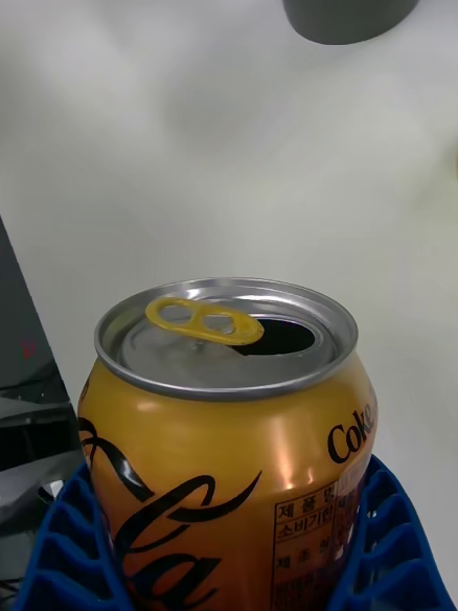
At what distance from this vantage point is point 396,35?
47.0 cm

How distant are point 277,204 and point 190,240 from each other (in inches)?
4.01

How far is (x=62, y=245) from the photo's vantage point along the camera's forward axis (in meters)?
0.51

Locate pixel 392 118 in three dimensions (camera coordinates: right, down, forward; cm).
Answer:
(17.5, -19.9, 43.8)

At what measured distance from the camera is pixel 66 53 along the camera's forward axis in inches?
25.00

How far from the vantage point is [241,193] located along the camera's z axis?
461 millimetres

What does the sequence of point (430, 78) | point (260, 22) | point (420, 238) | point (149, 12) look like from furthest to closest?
point (149, 12)
point (260, 22)
point (430, 78)
point (420, 238)

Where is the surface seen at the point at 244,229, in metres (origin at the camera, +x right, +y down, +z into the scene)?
(0.016, -0.081, 0.444)

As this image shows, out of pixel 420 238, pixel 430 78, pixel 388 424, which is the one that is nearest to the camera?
pixel 388 424

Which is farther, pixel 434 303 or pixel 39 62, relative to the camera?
pixel 39 62

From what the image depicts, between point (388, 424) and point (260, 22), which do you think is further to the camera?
point (260, 22)

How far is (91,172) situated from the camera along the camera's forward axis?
1.757 ft

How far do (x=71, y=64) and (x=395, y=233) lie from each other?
1.785ft

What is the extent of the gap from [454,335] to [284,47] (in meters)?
0.41

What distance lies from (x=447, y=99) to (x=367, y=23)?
0.399 feet

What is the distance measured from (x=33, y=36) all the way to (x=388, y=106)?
58.6 centimetres

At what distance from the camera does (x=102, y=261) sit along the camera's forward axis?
482 millimetres

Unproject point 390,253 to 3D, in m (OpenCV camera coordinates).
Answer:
(0.154, -0.049, 0.392)

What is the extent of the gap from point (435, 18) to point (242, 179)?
11.04 inches

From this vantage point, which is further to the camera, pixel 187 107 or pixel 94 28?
pixel 94 28

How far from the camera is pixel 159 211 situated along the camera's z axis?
19.02 inches

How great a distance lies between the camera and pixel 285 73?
502 mm

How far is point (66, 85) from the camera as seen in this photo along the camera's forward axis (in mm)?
610
